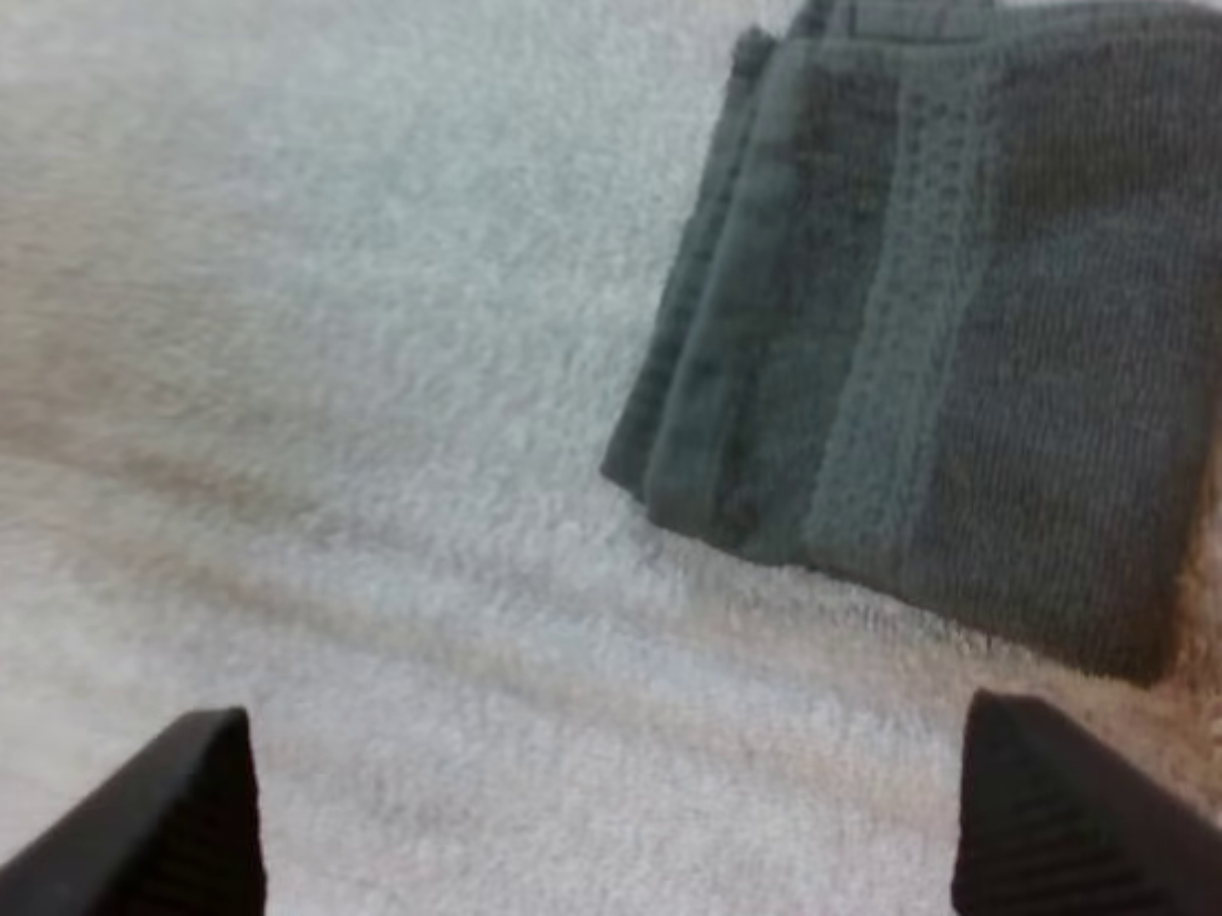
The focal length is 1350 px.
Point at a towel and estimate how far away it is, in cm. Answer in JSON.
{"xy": [928, 382], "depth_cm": 31.9}
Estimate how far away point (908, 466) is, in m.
0.317
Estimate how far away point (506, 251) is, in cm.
42.5
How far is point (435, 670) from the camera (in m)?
0.406
